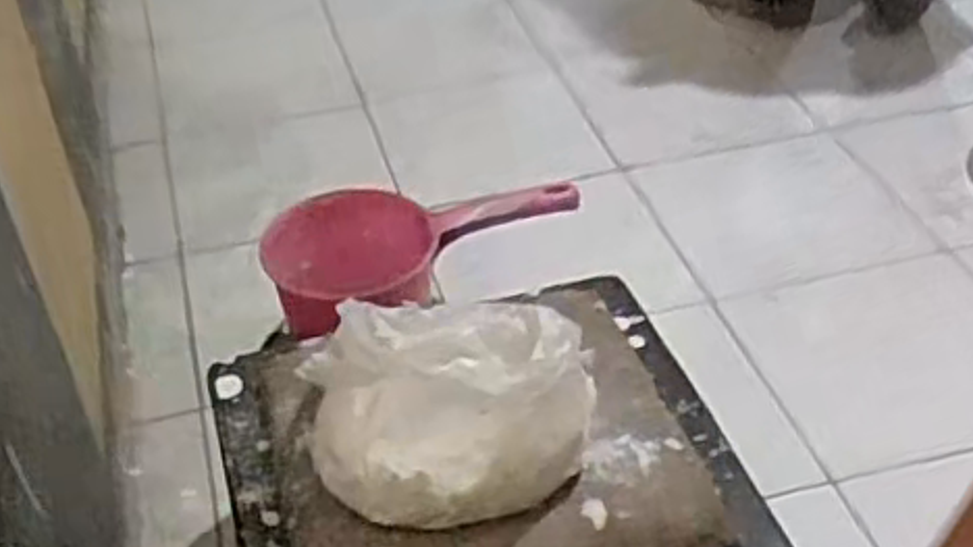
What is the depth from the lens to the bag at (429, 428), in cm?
64.0
